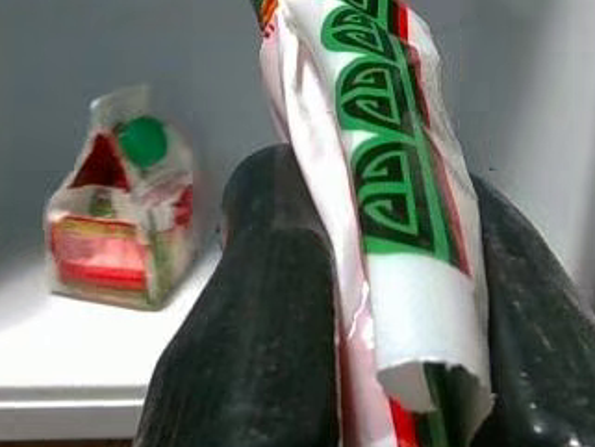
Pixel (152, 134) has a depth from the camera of 415 mm.
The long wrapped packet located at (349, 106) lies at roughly 72 mm from the camera.
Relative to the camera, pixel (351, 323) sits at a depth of 64 mm.
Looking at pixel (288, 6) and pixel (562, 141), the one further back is pixel (562, 141).
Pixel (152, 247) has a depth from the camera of 414 mm.
